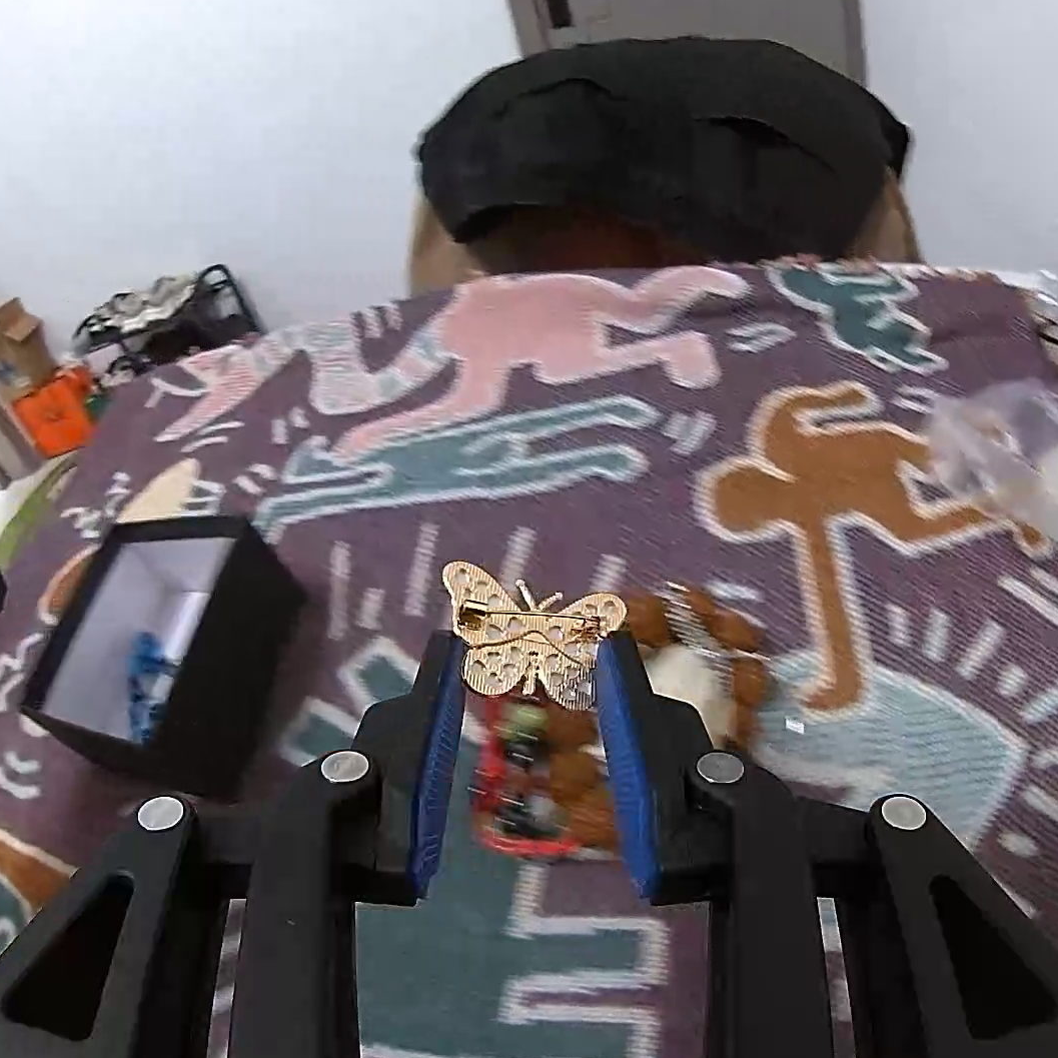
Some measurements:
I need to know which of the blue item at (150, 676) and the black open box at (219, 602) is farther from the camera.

blue item

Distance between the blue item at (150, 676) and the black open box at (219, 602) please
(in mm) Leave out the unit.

94

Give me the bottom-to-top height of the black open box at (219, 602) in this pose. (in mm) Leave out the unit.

59

